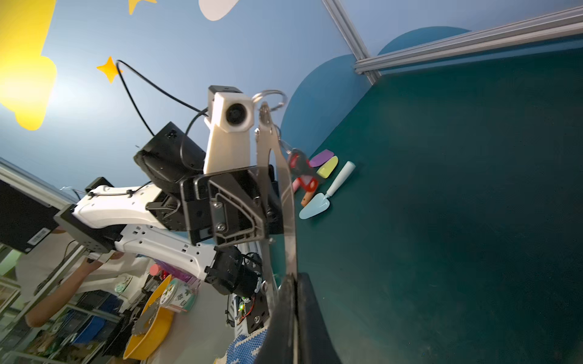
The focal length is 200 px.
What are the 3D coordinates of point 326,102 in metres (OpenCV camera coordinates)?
(0.132, -0.235, 0.807)

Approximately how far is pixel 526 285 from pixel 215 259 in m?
0.508

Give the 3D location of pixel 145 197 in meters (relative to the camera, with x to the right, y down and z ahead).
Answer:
(-0.229, 0.046, 0.315)

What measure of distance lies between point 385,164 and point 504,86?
263 millimetres

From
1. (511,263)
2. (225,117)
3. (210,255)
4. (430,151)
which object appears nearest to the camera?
(225,117)

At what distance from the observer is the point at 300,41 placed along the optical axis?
28.32 inches

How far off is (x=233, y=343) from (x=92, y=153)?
654 millimetres

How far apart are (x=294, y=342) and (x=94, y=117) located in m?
0.821

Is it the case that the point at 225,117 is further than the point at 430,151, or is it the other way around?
the point at 430,151

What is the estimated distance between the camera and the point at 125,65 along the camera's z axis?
592mm

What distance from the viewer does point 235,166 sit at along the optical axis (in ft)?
0.681

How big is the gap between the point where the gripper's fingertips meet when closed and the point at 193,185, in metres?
0.186

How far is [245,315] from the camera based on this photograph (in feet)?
1.631

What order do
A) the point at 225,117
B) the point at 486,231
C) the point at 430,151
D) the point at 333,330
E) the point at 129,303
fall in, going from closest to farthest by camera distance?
the point at 225,117, the point at 486,231, the point at 333,330, the point at 430,151, the point at 129,303

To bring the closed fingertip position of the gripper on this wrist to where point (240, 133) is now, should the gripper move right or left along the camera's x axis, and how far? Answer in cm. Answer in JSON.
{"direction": "left", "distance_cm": 5.1}

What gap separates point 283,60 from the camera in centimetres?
72.0

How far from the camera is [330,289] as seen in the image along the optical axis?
403 mm

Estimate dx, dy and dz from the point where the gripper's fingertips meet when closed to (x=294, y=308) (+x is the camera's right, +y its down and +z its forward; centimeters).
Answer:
(0.2, -0.2, -2.1)

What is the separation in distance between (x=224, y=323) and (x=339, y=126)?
2.278ft

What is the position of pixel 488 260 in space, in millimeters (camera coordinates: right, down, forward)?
(260, 118, 272)

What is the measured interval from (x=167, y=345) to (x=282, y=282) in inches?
34.76

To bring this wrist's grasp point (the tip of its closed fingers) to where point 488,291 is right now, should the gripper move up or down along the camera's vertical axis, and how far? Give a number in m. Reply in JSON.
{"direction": "down", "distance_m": 0.097}

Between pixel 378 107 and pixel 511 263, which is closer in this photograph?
pixel 511 263

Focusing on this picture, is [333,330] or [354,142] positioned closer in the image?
[333,330]

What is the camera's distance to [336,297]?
384 mm

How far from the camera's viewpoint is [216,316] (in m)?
0.591

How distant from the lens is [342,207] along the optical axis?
516 millimetres
